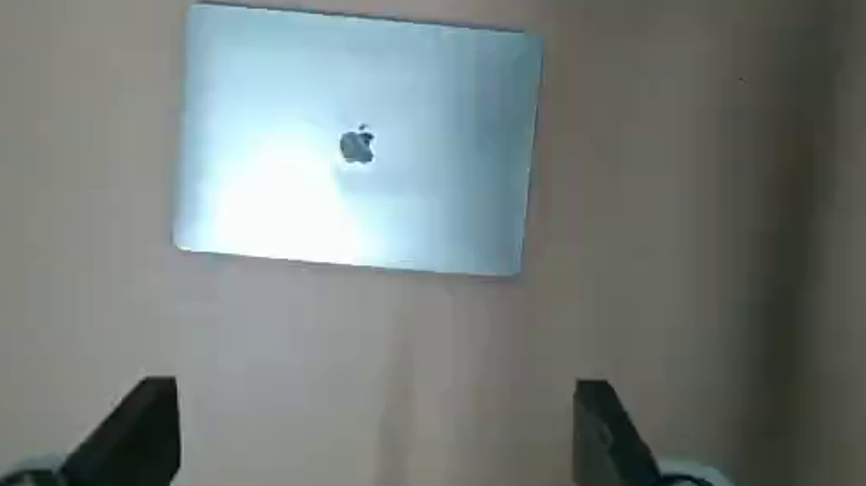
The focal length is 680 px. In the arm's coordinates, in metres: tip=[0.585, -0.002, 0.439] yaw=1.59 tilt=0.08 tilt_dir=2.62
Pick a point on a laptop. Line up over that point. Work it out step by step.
Laptop: pixel (358, 143)
Going straight down, the gripper lands at: (395, 199)
Gap right in the image ≈ -0.031 m
Gap up in the image ≈ 0.050 m
Image right, in the arm's axes = (cos(yaw), sin(yaw)) = (cos(1.59), sin(1.59)) = (-0.019, 1.000)
Image up, in the arm's axes = (-sin(yaw), cos(yaw)) = (-1.000, -0.019)
Move = gap right × image right + gap up × image up = -0.031 × (-0.019, 1.000) + 0.050 × (-1.000, -0.019) = (-0.049, -0.032) m
Target = tip + move = (0.585, -0.002) + (-0.049, -0.032) = (0.536, -0.034) m
Distance to move = √((-0.049)² + (-0.032)²) = 0.059 m
Lined up before moving (within 0.02 m)? 0.059 ≥ 0.02, so no
